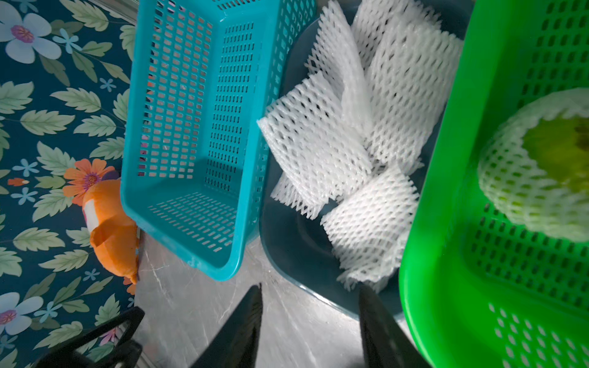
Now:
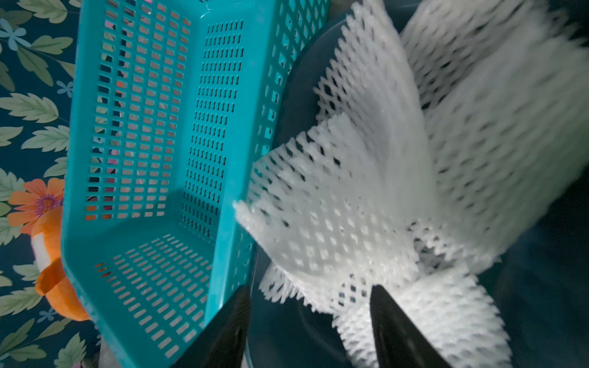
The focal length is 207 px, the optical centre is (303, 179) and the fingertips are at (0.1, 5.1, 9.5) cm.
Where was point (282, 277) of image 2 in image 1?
[285, 187]
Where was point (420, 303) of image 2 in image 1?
[372, 193]
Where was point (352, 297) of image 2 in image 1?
[331, 198]
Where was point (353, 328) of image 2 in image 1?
[333, 224]
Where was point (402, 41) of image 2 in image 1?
[352, 28]
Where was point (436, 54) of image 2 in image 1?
[370, 35]
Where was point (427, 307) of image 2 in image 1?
[376, 194]
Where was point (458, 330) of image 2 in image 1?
[396, 206]
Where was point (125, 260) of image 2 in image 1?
[168, 205]
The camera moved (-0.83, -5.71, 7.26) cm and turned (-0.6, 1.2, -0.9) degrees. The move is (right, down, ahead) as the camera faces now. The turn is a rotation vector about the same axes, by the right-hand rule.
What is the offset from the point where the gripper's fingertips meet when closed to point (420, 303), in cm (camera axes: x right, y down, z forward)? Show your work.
In image 1: (372, 193)
Lens distortion: small
Without the rotation = (372, 193) rotated by (0.6, -1.2, 0.9) degrees = (367, 192)
Parallax in y = 192 - 303 = -111 px
Pixels from centre = 192 - 179 = 13 px
Depth = (focal length · move down - pixels from centre · move ahead) / parallax = (207 · (-5.71) - 13 · 7.26) / (-111) = (-1181.97 - 94.38) / (-111) = -1276.35 / (-111) = 11.5 cm
Right of the camera ≈ 6.5 cm
Down from the camera ≈ 6.5 cm
Offset = (right, down, depth) - fingertips = (6.5, 6.5, 11.5) - (0.1, 5.1, 9.5) = (6.4, 1.4, 2.0) cm
Is that point where the fingertips would close? no
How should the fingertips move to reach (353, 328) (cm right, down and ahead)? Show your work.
In image 1: (333, 224)
Lens distortion: small
Without the rotation = (333, 224) rotated by (0.6, -1.2, 0.9) degrees = (328, 222)
Parallax in y = 222 - 328 = -106 px
Pixels from centre = 222 - 179 = 43 px
Depth = (focal length · move down - pixels from centre · move ahead) / parallax = (207 · (-5.71) - 43 · 7.26) / (-106) = (-1181.97 - 312.18) / (-106) = -1494.15 / (-106) = 14.1 cm
Right of the camera ≈ 3.4 cm
Down from the camera ≈ 9.6 cm
Offset = (right, down, depth) - fingertips = (3.4, 9.6, 14.1) - (0.1, 5.1, 9.5) = (3.3, 4.5, 4.6) cm
Is that point where the fingertips would close? no
